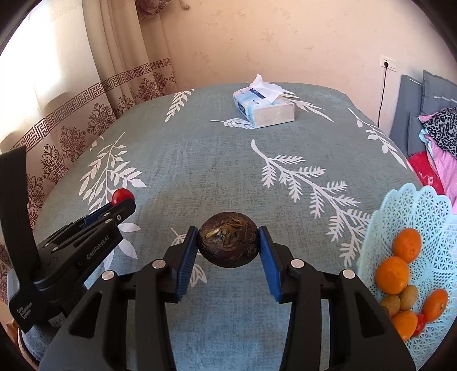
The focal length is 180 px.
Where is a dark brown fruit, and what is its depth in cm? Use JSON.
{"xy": [228, 243], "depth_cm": 10.4}
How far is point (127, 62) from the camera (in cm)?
54.1
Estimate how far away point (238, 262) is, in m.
0.106
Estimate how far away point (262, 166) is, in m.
0.249
